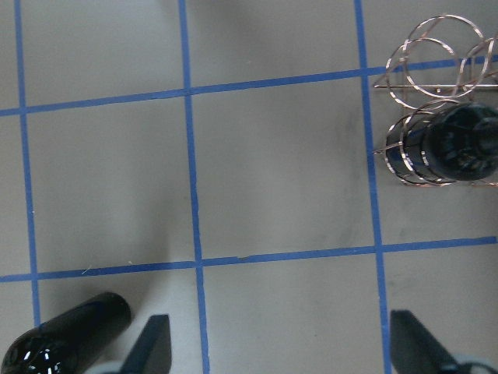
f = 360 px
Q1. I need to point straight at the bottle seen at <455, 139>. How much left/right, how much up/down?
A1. 0.163 m right, then 0.085 m up.

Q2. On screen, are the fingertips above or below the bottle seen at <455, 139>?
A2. Below.

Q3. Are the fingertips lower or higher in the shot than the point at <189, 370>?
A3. Higher.

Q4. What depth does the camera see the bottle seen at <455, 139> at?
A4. 0.308 m.

